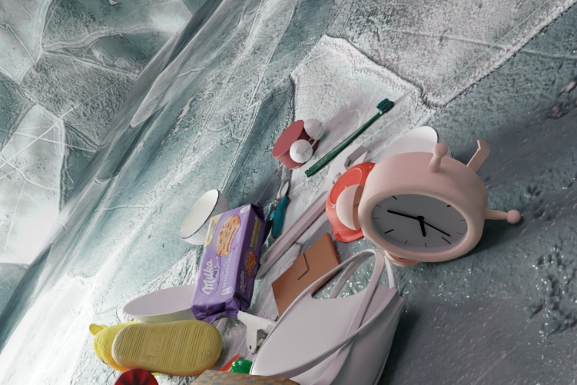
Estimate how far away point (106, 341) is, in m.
1.207
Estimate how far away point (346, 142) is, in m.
1.147
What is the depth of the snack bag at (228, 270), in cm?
114.0
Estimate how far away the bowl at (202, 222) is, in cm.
138.0
